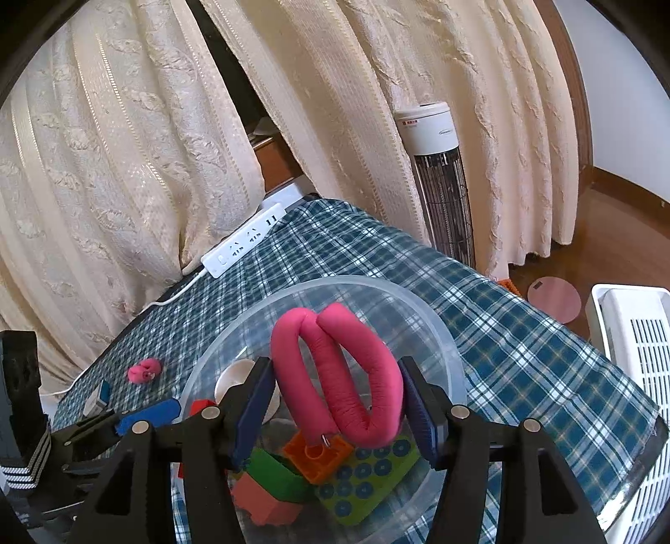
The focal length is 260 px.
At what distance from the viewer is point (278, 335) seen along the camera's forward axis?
0.122m

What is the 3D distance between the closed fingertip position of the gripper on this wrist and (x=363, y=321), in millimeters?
94

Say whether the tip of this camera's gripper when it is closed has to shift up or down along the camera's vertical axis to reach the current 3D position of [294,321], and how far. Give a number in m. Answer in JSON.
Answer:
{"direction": "up", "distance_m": 0.023}

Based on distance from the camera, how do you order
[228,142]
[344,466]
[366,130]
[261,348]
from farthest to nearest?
[366,130] → [228,142] → [261,348] → [344,466]

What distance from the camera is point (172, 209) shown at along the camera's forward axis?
0.418m

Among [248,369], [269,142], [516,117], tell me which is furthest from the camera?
[516,117]

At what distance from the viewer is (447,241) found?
1.962 ft

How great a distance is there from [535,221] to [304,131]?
1.016 metres

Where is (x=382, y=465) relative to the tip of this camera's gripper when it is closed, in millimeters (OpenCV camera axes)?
(23, 53, -17)

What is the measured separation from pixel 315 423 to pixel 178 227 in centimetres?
51.3

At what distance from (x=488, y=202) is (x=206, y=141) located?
0.744 meters

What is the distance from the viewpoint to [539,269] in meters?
0.959

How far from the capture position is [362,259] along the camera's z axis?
28.6 centimetres

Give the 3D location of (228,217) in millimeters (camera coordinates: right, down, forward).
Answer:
(-187, -132, 403)

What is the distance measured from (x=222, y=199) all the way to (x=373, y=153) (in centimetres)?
28.2

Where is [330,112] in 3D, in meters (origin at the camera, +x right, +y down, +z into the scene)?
(-0.012, -0.348, 0.403)

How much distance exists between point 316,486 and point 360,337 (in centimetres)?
9.4

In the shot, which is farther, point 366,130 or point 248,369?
point 366,130

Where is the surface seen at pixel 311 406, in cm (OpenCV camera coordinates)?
(-1.0, 4.7, 10.0)

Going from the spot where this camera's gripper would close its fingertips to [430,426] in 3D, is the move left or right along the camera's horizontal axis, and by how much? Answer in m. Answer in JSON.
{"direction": "right", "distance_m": 0.028}

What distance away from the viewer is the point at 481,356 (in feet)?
0.492

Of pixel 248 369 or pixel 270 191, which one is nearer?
pixel 248 369

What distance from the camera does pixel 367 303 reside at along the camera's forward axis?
0.229m

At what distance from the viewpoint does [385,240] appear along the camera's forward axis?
0.292m

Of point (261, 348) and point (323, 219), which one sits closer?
point (261, 348)

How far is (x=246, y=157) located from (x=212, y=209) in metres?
0.107

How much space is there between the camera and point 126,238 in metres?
0.360
